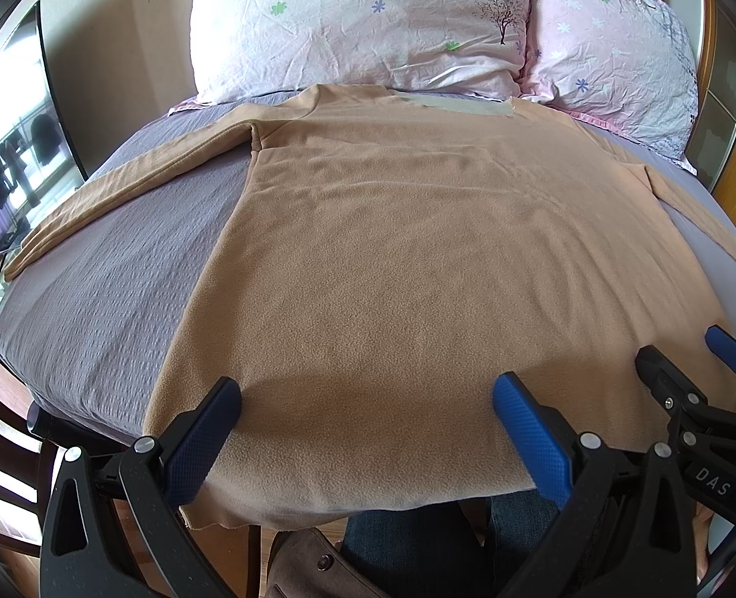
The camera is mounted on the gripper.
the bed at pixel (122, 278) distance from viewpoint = 15 centimetres
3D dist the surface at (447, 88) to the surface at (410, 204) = 31 centimetres
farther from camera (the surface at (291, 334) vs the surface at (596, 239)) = the surface at (596, 239)
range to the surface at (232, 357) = 11 centimetres
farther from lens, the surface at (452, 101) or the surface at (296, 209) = the surface at (452, 101)
